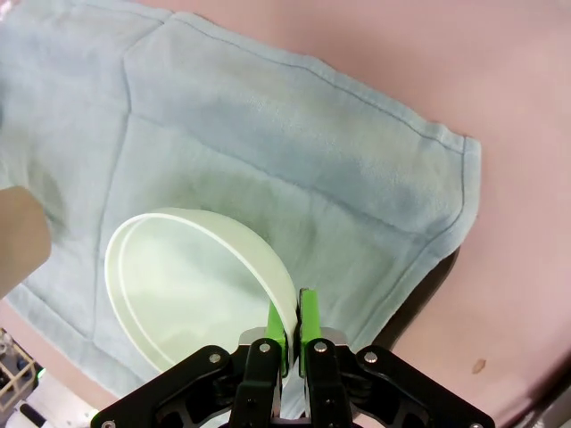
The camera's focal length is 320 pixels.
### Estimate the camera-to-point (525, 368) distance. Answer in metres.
0.192 m

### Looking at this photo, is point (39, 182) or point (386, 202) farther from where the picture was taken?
point (39, 182)

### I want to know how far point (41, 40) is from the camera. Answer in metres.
0.162 m

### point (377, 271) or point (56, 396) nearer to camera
point (377, 271)

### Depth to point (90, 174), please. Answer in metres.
0.199 m

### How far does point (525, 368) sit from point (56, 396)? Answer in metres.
0.690 m

